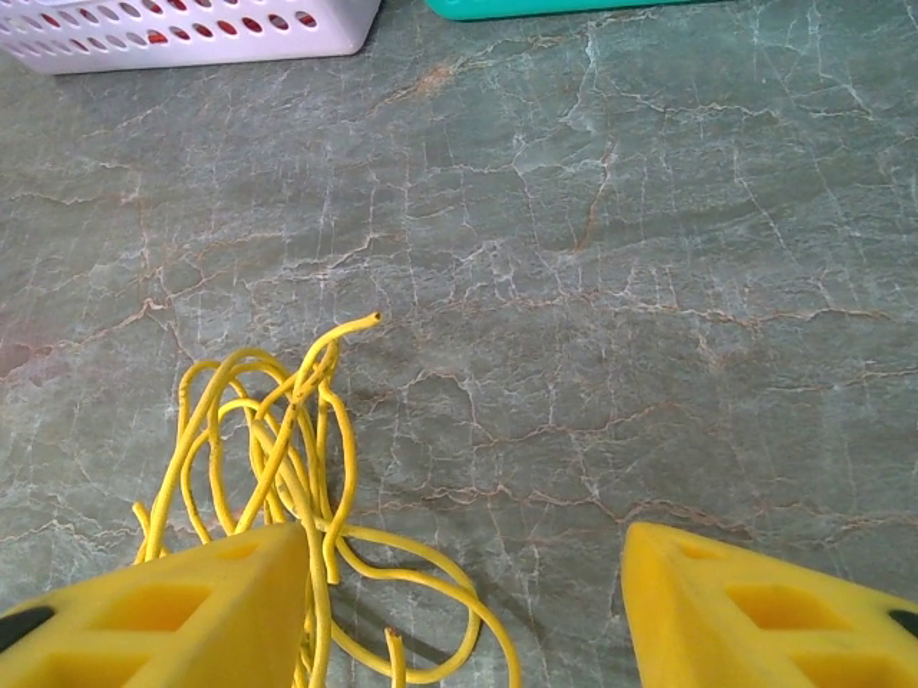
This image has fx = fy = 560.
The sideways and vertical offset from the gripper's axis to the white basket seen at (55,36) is 20.9 cm left and 8.7 cm up.
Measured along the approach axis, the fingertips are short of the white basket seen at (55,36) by 25.3 cm.
